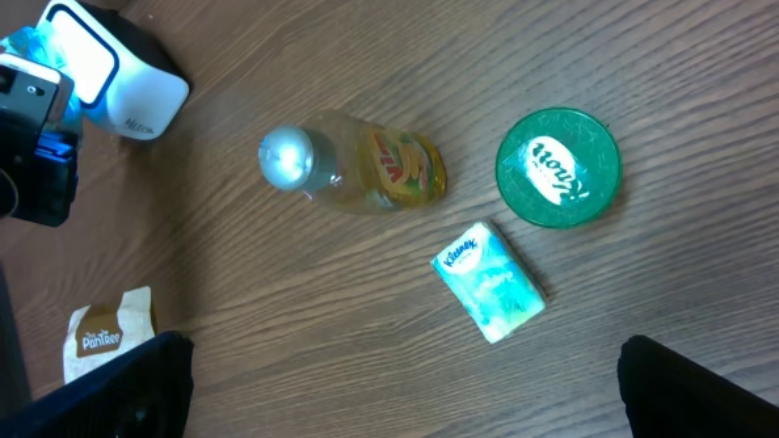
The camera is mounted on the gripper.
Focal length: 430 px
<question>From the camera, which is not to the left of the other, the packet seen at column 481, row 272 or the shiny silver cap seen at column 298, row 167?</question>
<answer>the packet</answer>
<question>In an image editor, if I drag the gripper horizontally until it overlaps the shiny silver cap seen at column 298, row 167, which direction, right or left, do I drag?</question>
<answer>left</answer>
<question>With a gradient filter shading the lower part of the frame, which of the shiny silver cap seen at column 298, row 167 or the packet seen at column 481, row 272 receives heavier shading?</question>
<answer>the packet</answer>
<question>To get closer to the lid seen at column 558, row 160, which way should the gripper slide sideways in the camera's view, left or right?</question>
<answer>right</answer>
